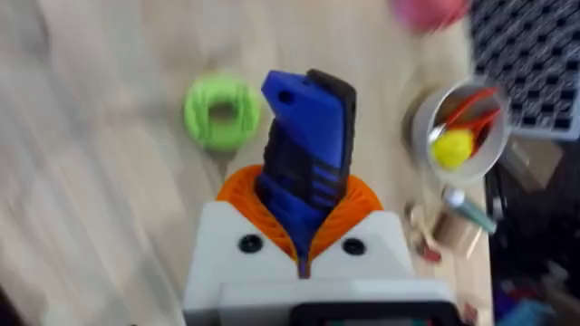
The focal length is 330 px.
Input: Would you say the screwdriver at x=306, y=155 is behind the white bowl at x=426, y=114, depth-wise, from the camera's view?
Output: Nope
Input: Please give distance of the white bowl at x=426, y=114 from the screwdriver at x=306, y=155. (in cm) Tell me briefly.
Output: The Euclidean distance from the white bowl at x=426, y=114 to the screwdriver at x=306, y=155 measures 34.5 centimeters.
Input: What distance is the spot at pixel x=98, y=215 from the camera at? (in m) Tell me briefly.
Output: Measured from the camera, the spot at pixel x=98, y=215 is 0.380 meters away.
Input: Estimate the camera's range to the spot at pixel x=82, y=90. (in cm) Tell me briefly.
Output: Relative to the camera, the spot at pixel x=82, y=90 sits at a depth of 35.0 centimeters.
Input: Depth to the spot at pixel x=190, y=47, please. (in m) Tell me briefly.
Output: The distance from the camera to the spot at pixel x=190, y=47 is 0.382 meters.
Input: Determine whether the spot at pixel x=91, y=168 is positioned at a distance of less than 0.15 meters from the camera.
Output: Nope
